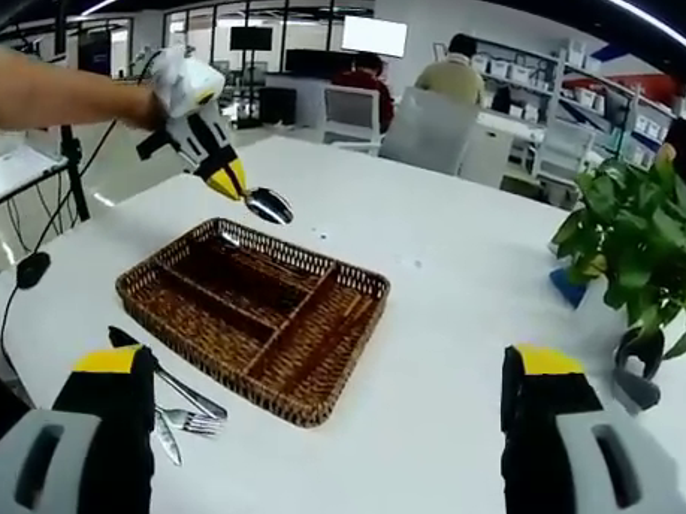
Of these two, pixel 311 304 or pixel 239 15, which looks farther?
pixel 239 15

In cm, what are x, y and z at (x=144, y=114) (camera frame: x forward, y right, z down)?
(31.6, -25.3, -17.7)

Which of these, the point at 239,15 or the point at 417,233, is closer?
the point at 417,233

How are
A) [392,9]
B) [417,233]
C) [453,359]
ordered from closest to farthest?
[453,359] < [417,233] < [392,9]

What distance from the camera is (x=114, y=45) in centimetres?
380.2

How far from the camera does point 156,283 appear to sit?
46.4 cm

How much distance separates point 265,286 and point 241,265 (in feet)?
0.180

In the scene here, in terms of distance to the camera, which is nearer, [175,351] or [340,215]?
[175,351]

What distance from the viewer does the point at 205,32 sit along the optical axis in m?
4.431

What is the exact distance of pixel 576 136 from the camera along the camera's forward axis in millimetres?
2022

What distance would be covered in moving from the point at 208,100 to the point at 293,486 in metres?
0.444

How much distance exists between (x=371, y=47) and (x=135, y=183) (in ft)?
8.515

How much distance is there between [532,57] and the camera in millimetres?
3404

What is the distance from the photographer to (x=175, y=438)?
27.8cm

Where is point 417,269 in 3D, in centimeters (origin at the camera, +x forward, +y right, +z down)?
(64.9, 15.6, 2.8)

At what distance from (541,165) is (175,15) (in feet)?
21.892

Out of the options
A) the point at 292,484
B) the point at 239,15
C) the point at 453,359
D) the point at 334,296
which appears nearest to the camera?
the point at 292,484

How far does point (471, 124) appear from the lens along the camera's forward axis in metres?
1.282

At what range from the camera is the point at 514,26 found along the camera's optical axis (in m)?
3.265

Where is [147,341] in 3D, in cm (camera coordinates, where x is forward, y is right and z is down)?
(38.0, -27.5, 13.0)

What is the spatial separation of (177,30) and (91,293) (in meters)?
6.620

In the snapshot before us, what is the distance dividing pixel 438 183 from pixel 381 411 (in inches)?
35.39

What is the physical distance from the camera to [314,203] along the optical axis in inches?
32.65
